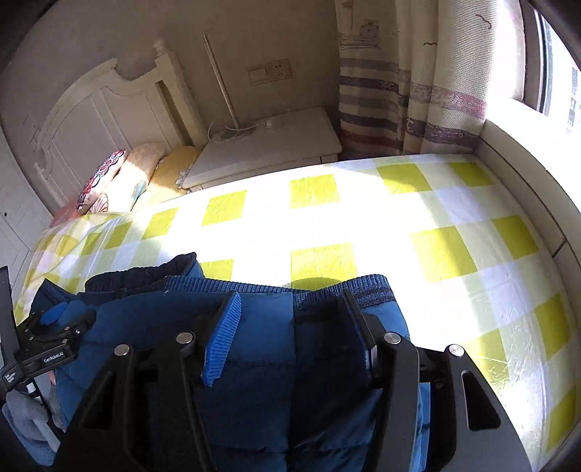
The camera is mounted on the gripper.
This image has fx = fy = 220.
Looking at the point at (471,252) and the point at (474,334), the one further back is the point at (471,252).
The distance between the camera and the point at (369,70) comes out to 46.3 centimetres.
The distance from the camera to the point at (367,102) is 53.0 centimetres.
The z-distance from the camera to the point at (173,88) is 67.7 centimetres.
